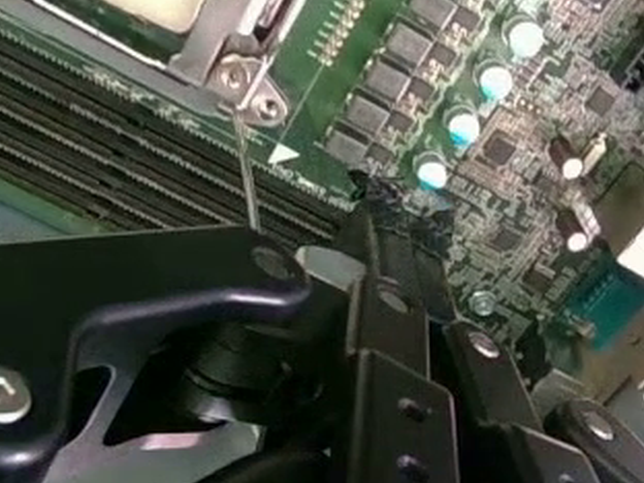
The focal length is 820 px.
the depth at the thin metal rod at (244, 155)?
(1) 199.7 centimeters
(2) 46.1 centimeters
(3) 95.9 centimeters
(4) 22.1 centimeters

(4) 22.1 centimeters

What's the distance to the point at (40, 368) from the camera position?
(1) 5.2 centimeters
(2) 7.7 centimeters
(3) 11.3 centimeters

(2) 7.7 centimeters

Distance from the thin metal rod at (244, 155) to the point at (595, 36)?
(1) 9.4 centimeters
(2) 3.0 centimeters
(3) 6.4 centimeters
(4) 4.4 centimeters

(1) 9.4 centimeters

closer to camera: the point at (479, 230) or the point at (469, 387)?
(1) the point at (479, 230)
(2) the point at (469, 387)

(2) the point at (469, 387)

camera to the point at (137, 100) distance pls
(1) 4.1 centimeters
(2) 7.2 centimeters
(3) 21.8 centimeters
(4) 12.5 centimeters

(3) 21.8 centimeters

